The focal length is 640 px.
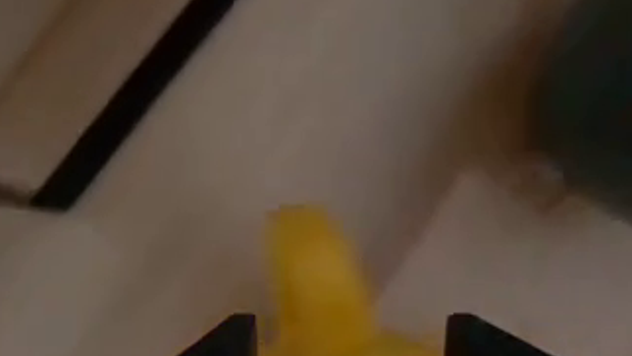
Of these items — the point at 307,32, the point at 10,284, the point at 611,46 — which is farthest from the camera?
the point at 307,32

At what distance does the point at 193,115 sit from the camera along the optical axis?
0.672 ft

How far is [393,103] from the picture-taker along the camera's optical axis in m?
0.220

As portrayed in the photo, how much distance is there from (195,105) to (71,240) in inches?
2.26

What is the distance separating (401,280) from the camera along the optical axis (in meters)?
0.215

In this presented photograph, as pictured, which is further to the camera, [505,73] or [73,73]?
[505,73]

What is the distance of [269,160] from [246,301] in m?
0.047

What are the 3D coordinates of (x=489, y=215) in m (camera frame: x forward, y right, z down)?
(0.224, 0.061, 0.013)

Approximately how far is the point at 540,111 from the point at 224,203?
106 mm

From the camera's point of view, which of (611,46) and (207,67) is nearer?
(611,46)

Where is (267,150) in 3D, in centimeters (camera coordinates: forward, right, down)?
(20.9, -1.6, -0.9)

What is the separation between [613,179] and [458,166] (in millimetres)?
58

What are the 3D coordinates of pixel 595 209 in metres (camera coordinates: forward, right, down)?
(0.233, 0.101, 0.012)

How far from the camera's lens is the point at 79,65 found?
199mm

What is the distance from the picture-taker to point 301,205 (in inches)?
8.25

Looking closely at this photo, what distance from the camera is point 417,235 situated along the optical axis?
217mm

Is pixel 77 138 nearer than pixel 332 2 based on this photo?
Yes

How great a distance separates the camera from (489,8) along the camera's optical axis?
0.231m

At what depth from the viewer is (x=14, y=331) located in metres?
0.186

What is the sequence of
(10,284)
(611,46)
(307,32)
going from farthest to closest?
(307,32) > (10,284) > (611,46)

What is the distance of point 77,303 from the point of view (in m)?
0.191

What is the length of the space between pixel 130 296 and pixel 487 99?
0.453ft

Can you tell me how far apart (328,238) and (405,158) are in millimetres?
95
